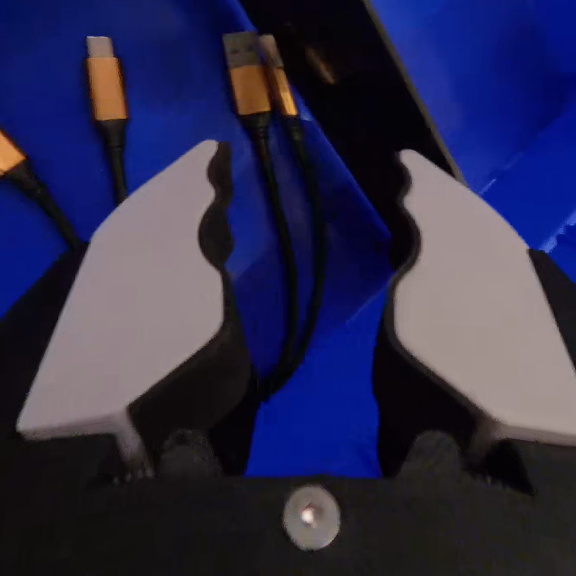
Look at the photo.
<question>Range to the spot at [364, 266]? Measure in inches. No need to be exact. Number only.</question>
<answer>9</answer>
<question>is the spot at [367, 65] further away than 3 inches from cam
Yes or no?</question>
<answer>yes</answer>
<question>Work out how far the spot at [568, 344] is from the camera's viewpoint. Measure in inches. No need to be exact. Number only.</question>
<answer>3</answer>
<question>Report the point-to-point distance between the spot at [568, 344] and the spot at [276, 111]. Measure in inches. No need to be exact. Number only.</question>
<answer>5</answer>
